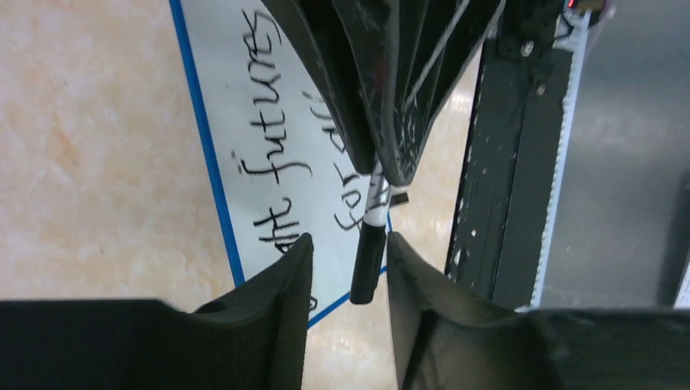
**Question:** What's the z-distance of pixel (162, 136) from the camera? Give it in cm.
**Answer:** about 38.9 cm

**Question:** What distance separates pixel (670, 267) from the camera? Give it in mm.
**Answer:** about 469 mm

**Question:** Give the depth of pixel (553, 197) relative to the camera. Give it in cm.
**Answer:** about 44.5 cm

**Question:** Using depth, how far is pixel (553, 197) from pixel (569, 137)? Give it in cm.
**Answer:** about 7.9 cm

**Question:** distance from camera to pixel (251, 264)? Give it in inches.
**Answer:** about 9.4 in

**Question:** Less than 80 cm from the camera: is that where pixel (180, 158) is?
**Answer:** yes

